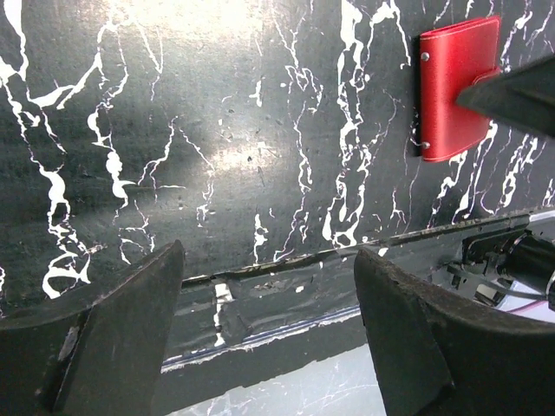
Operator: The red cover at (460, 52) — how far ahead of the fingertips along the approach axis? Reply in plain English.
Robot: For the fingertips to be even with the red cover at (460, 52), the arm must advance 7.2 inches.
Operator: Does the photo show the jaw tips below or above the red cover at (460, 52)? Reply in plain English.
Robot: The jaw tips appear below the red cover at (460, 52) in the photo.
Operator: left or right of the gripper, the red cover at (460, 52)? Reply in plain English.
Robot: Horizontally, the red cover at (460, 52) is offset from the gripper to the right.
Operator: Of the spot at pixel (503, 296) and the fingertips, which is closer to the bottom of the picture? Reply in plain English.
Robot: The spot at pixel (503, 296) is nearer the bottom of the picture than the fingertips.
